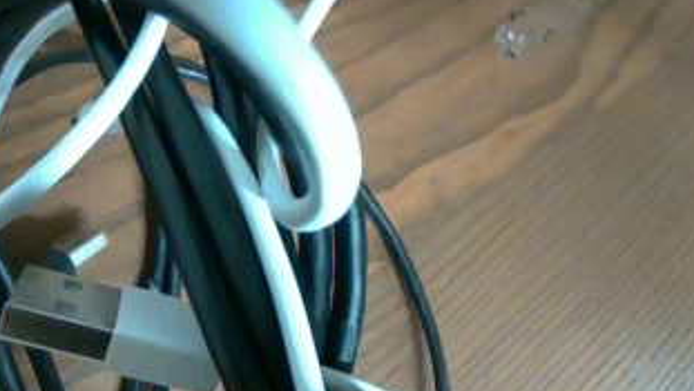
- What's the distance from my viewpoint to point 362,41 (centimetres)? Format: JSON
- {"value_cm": 24.9}
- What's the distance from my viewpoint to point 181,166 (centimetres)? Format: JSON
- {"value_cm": 8.4}
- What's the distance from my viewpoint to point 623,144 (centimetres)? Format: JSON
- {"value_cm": 32.6}
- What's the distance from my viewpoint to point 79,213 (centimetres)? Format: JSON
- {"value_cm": 18.4}
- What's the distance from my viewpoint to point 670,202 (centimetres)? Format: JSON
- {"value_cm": 34.0}
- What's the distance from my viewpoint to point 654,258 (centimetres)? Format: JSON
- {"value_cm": 32.6}
